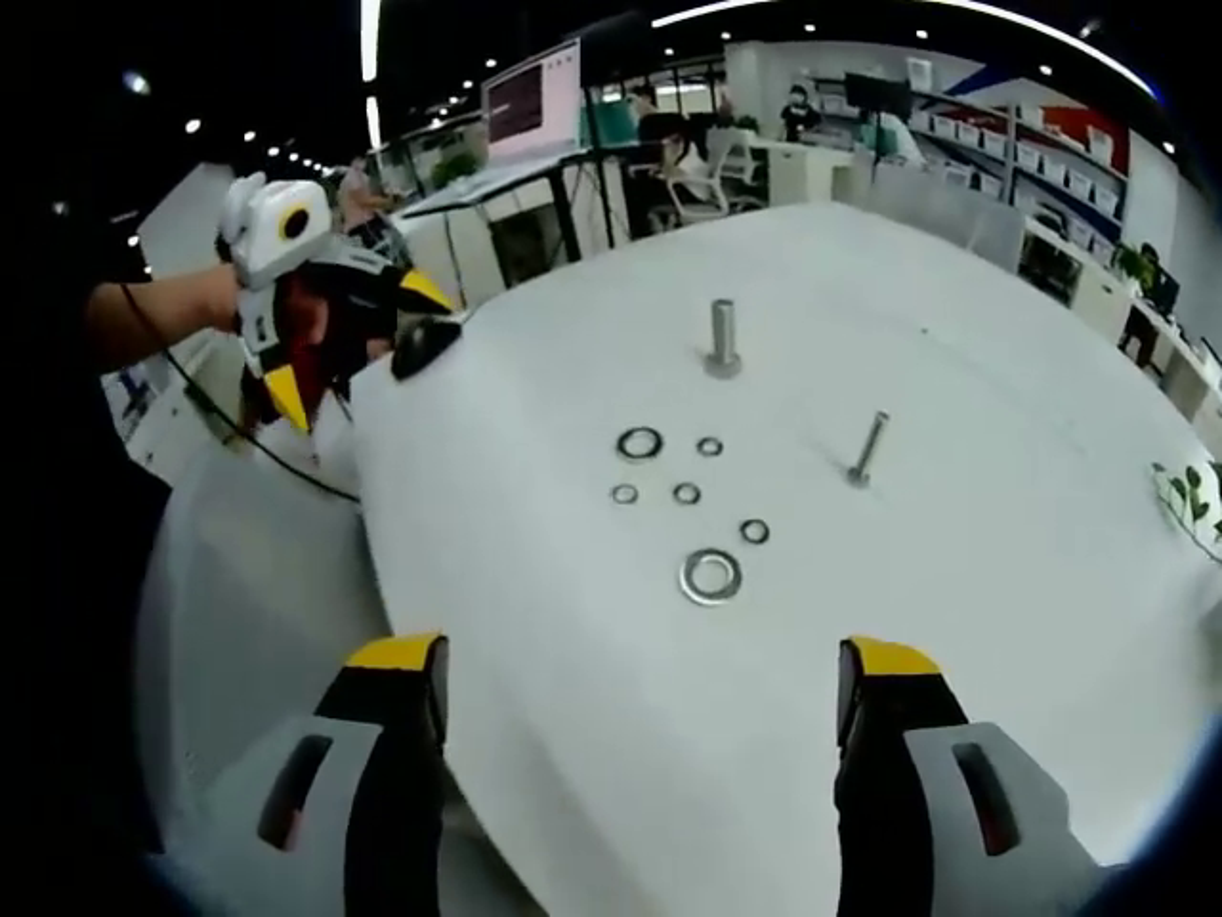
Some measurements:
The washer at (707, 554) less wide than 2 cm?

no

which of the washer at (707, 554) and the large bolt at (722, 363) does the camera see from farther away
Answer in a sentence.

The large bolt is farther.

